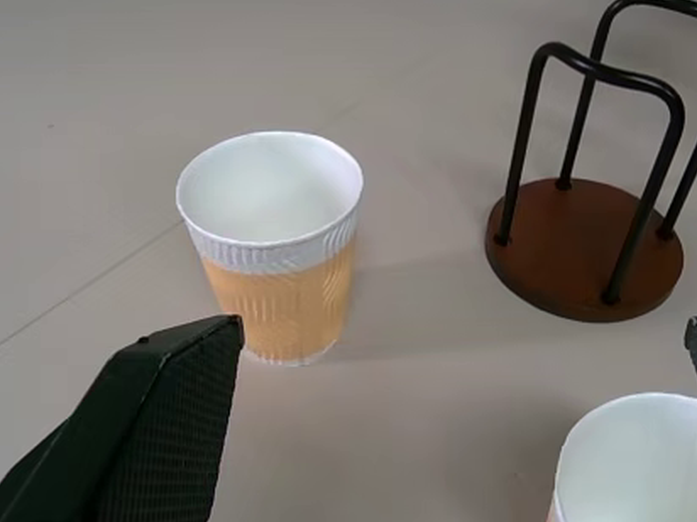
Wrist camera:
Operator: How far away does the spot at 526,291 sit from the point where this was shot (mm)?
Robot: 328
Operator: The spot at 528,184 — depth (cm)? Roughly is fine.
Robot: 39
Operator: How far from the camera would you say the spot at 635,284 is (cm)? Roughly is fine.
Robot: 32
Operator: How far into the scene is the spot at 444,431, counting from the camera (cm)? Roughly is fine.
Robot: 29
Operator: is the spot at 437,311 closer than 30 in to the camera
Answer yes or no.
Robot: Yes
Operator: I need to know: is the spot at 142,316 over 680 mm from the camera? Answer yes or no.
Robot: No
